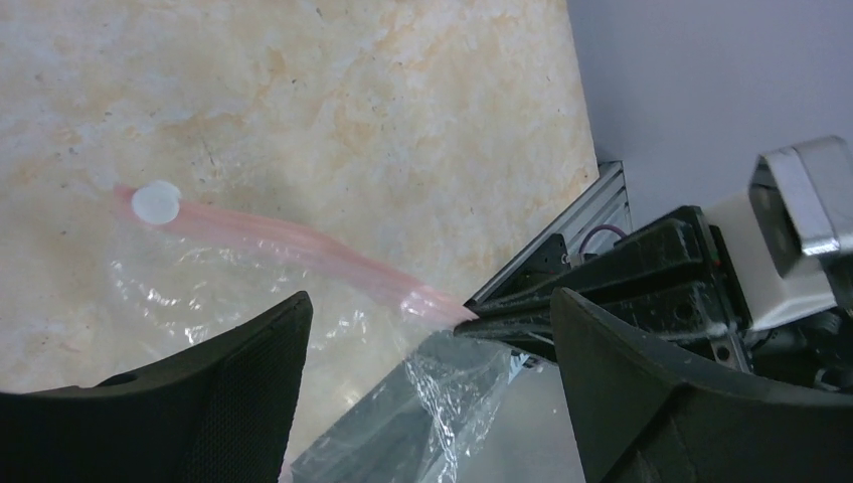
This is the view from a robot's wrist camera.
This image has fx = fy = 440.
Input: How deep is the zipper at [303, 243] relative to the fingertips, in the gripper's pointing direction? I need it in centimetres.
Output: about 13 centimetres
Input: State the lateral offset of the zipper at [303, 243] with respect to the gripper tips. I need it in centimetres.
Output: left 10 centimetres
